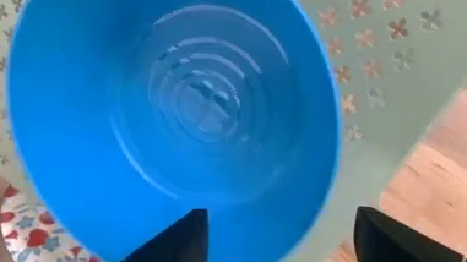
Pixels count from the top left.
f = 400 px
- Checking alignment with the blue mini bowl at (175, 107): does the arm go left or right?
= left
- In gripper-forward terms, how far away is the blue mini bowl from the tips (cm)? Number only.
= 7.5
- In the camera on the hand, the blue mini bowl is how much up or down from the gripper center line (cm)? Number only. Use signs: + is up.
= +1.5
